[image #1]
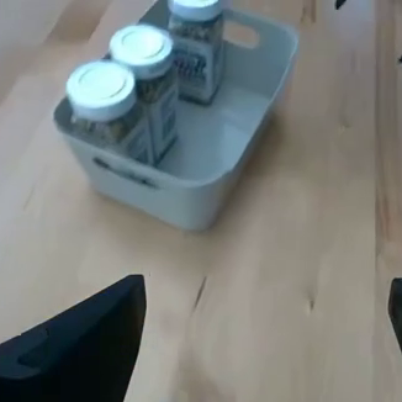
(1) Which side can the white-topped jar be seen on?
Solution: left
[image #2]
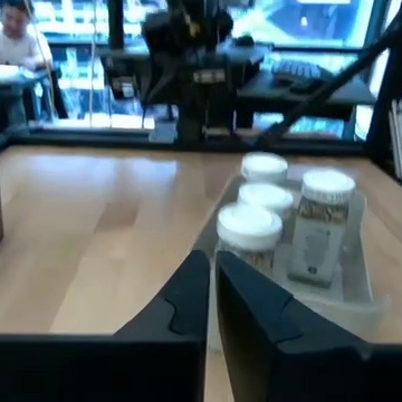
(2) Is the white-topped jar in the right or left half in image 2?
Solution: right
